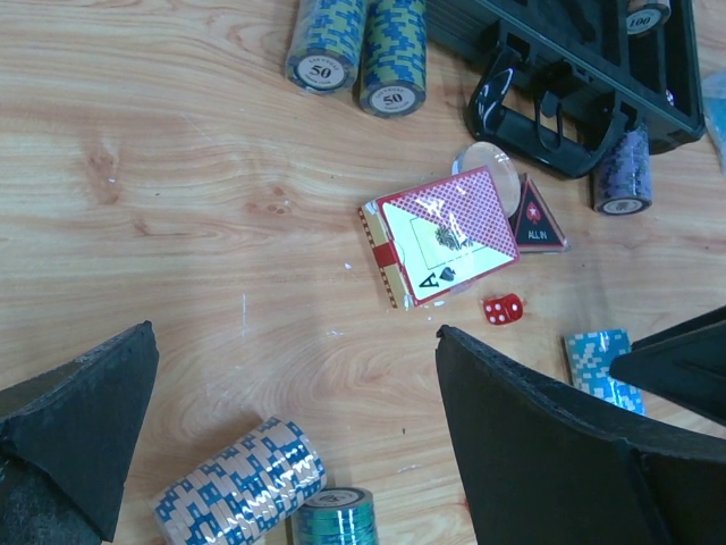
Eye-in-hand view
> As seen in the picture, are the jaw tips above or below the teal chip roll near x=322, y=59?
below
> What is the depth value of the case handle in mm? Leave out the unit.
342
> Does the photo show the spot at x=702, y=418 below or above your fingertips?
below
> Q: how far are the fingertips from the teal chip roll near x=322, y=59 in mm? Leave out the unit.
182
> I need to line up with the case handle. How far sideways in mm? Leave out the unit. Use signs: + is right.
141
